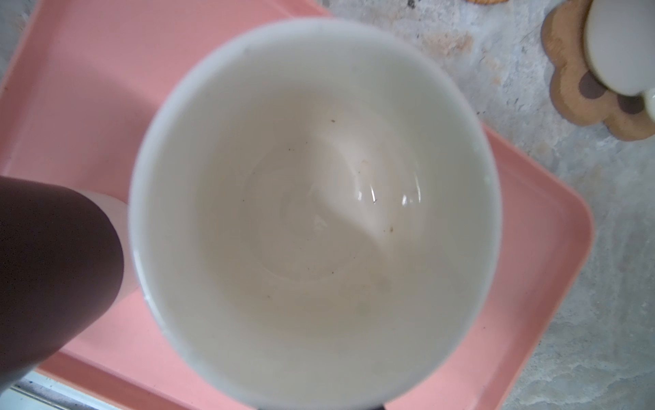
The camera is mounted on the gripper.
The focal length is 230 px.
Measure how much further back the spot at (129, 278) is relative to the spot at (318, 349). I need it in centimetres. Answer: Along the viewing axis, the spot at (129, 278) lies beyond the spot at (318, 349) by 6.3 centimetres.
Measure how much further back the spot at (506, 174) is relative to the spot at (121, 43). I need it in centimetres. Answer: Along the viewing axis, the spot at (506, 174) lies beyond the spot at (121, 43) by 2.8 centimetres.
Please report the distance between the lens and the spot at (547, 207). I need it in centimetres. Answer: The spot at (547, 207) appears at a camera distance of 17.6 centimetres.
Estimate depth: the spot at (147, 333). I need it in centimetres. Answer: The depth at the spot at (147, 333) is 16.0 centimetres.
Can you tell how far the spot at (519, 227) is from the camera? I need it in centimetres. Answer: From the viewpoint of this photo, the spot at (519, 227) is 17.6 centimetres away.
